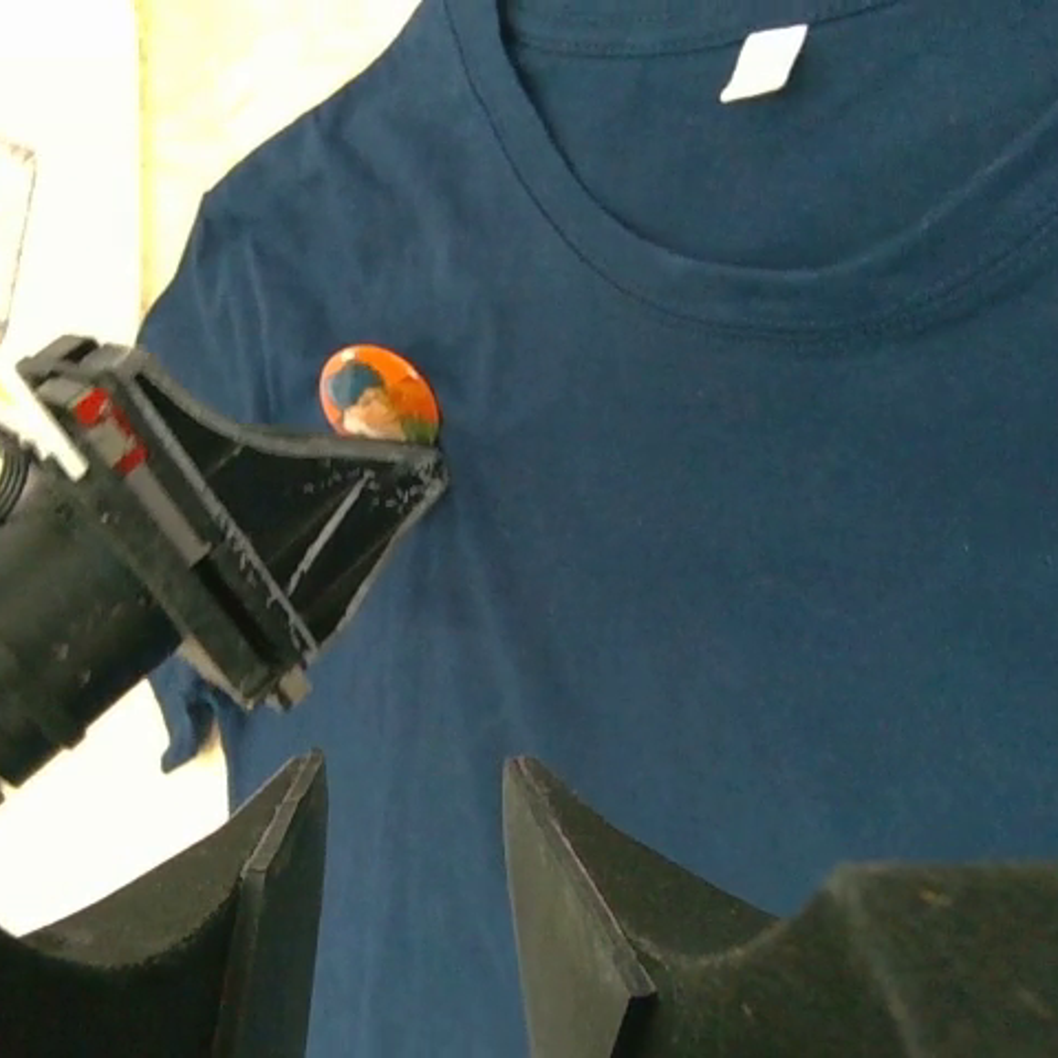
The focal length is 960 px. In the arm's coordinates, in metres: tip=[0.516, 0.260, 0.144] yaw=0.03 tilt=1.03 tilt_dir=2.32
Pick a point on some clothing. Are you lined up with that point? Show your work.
Clothing: at (869, 567)
Going straight down, the gripper lands at: (793, 677)
Gap right in the picture ≈ 0.018 m
Gap up in the picture ≈ 0.027 m
Picture right, in the arm's axes = (cos(yaw), sin(yaw)) = (cos(0.03), sin(0.03)) = (1.000, 0.030)
Picture up, in the arm's axes = (-sin(yaw), cos(yaw)) = (-0.030, 1.000)
Move = gap right × picture right + gap up × picture up = 0.018 × (1.000, 0.030) + 0.027 × (-0.030, 1.000) = (0.017, 0.028) m
Target = tip + move = (0.516, 0.260) + (0.017, 0.028) = (0.533, 0.288) m
Distance to move = √(0.017² + 0.028²) = 0.033 m
Lined up (within 0.02 m)? 0.033 ≥ 0.02, so no
